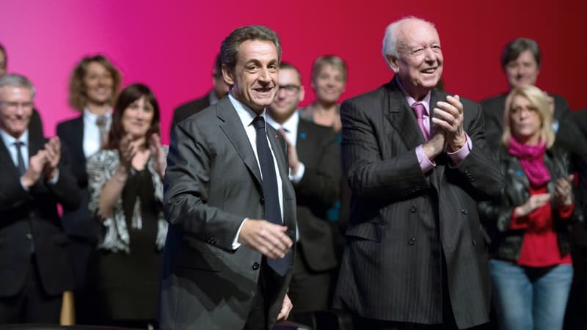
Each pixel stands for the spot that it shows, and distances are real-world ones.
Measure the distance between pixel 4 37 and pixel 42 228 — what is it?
10.7ft

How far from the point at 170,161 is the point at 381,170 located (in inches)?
35.6

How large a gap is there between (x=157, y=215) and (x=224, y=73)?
8.89ft

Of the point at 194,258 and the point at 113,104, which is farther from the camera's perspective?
the point at 113,104

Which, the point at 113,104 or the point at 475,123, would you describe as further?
the point at 113,104

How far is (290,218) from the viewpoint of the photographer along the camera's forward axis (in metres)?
4.92

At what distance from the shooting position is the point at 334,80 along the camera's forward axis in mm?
9797

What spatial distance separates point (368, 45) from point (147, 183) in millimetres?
4152

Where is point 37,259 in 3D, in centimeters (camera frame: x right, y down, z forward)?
(-114, 42, 756)

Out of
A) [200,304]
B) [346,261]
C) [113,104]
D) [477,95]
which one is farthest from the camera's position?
[477,95]

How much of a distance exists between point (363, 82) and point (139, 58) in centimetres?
156

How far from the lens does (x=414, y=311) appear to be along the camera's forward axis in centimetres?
539

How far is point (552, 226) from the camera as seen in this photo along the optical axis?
7.45 metres

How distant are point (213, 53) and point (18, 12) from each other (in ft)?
4.34

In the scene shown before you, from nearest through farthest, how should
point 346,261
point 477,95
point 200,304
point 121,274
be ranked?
point 200,304
point 346,261
point 121,274
point 477,95

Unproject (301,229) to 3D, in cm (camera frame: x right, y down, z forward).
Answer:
(4, 31, 814)

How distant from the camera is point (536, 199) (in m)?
7.29

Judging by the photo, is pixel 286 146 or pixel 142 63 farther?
pixel 142 63

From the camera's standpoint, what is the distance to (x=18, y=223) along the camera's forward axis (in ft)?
24.7

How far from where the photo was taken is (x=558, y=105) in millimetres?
9250

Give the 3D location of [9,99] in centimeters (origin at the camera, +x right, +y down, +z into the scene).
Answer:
(-128, -30, 769)

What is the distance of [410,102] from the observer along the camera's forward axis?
222 inches

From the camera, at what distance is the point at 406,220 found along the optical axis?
545 centimetres
